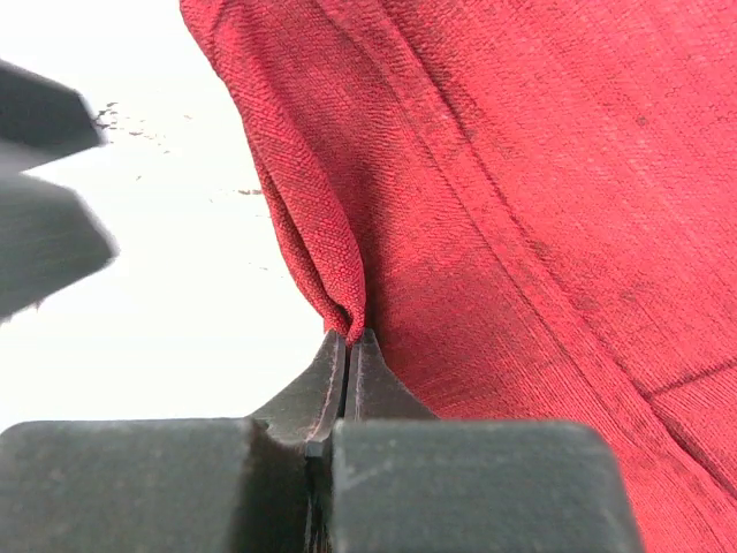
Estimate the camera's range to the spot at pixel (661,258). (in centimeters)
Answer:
10.8 cm
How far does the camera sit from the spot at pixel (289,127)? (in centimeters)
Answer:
11.5 cm
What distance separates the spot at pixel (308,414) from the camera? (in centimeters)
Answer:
8.0 cm
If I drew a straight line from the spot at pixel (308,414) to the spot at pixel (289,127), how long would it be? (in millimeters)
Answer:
72 mm
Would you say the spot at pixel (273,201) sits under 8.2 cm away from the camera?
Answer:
No
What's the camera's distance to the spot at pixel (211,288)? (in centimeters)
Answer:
17.9 cm
